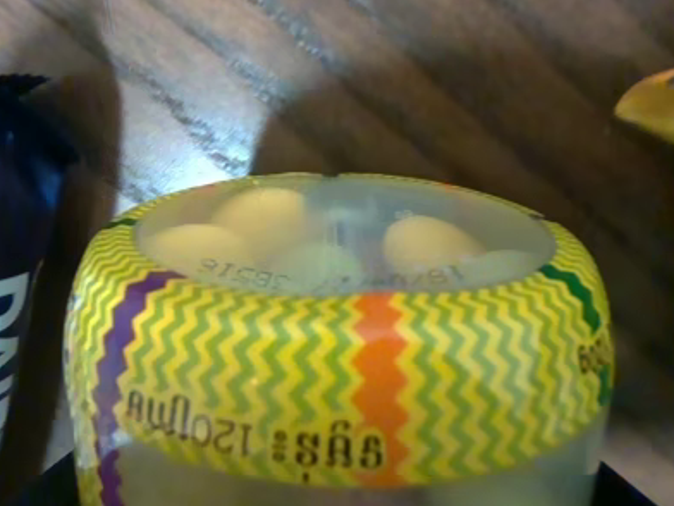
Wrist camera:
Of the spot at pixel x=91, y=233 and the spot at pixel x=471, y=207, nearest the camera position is the spot at pixel x=471, y=207.
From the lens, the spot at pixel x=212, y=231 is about 7.0 cm away.
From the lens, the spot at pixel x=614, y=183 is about 8.3 cm away.
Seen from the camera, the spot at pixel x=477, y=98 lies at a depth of 8.2 cm.
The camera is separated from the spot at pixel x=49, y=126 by 8.5 cm.
